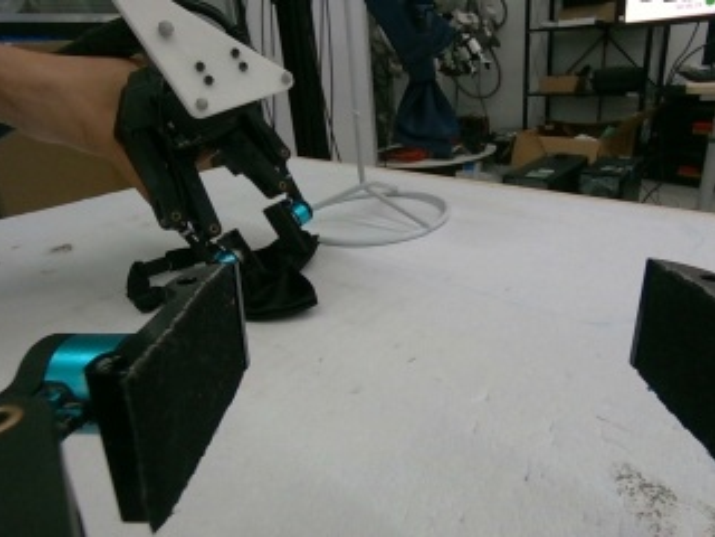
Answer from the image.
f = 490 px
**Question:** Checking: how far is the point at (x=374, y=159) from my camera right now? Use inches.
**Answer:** About 104.2 inches

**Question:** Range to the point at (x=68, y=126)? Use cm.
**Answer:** About 28.3 centimetres

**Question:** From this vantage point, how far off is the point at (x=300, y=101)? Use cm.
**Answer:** About 138.2 centimetres

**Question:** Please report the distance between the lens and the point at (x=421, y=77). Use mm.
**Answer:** About 321 millimetres

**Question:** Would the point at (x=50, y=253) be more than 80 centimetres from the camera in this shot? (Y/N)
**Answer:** N

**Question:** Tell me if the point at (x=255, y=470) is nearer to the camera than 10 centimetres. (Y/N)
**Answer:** N

